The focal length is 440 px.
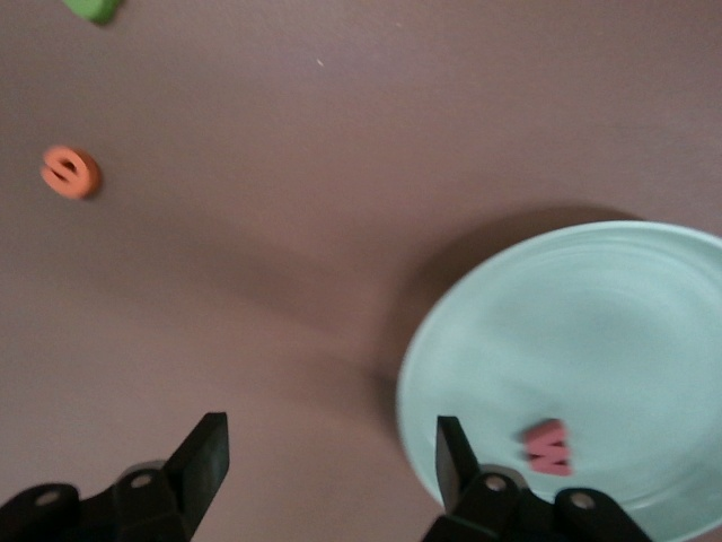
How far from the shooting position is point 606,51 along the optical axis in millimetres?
193

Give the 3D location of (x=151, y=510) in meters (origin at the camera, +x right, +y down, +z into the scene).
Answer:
(-0.049, 0.055, 0.099)

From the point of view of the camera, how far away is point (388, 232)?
0.229m

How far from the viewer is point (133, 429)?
291mm

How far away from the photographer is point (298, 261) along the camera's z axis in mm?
240

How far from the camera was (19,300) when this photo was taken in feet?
0.879

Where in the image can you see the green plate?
(632, 316)

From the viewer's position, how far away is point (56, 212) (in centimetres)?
24.6

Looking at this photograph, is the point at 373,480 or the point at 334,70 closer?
the point at 334,70

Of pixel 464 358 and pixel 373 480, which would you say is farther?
pixel 373 480

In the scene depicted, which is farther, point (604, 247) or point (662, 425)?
point (662, 425)

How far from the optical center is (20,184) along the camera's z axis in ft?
0.798

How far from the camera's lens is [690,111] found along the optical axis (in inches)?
7.73

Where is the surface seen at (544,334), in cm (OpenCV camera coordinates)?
(9.7, 3.3, 23.4)

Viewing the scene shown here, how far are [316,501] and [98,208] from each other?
22.9 centimetres

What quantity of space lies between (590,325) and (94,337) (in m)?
0.291

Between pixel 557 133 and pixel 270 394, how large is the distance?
0.707 ft

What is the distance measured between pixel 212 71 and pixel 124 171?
0.240ft
